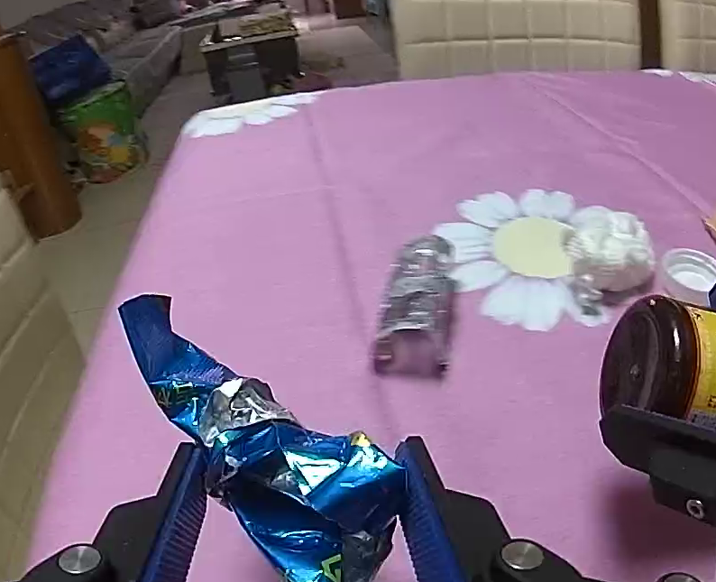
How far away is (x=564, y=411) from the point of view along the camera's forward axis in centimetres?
21.5

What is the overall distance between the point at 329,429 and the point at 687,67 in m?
0.91

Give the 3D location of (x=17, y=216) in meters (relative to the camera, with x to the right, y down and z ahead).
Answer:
(-0.364, -0.085, 0.513)

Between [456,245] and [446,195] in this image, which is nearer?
[456,245]

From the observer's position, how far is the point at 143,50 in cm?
345.9

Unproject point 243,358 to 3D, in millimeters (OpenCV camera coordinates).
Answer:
(-54, 32, 260)

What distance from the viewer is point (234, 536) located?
183 millimetres

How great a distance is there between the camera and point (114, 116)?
2.40m

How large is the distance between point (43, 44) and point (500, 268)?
13.128 ft

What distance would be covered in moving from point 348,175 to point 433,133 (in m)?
0.10

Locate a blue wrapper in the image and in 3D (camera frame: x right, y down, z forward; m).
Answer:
(300,494), at (-0.011, 0.040, 0.102)

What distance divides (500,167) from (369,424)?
0.25 meters

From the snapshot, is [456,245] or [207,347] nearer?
[207,347]

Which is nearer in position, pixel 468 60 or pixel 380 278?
pixel 380 278

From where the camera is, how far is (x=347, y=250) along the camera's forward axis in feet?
1.07

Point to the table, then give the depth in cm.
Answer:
(300, 260), 32.4 cm

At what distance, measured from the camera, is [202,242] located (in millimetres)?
355

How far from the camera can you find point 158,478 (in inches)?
8.11

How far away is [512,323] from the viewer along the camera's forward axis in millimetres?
262
